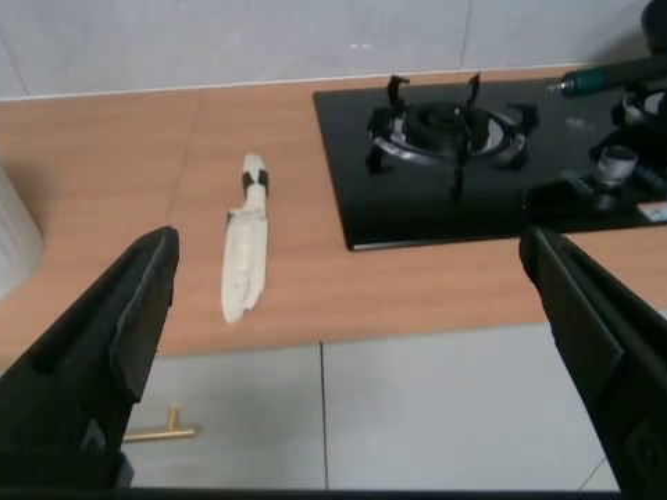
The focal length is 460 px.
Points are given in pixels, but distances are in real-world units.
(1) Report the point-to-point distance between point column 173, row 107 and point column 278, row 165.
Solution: 0.252 metres
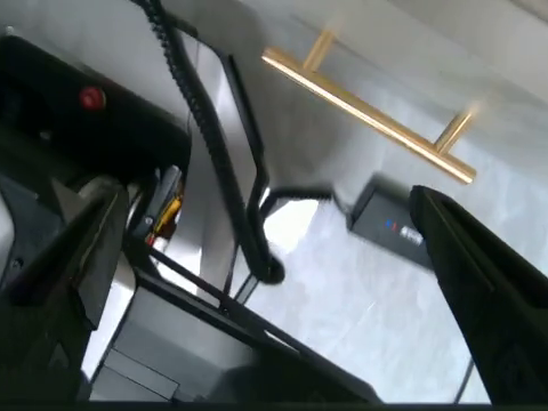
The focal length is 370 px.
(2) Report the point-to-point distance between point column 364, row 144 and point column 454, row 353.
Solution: 0.544 metres
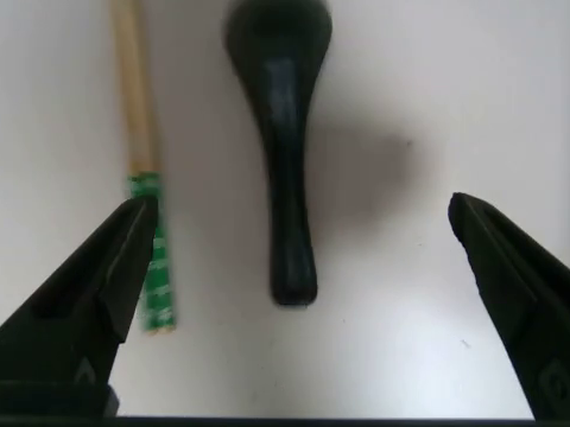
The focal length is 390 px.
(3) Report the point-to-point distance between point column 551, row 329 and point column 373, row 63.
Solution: 0.143 metres
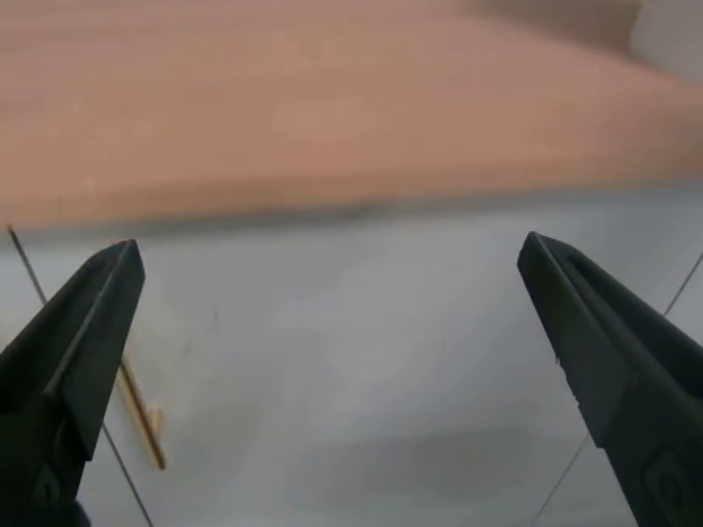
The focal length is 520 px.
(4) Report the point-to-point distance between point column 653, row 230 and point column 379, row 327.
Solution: 0.164 metres
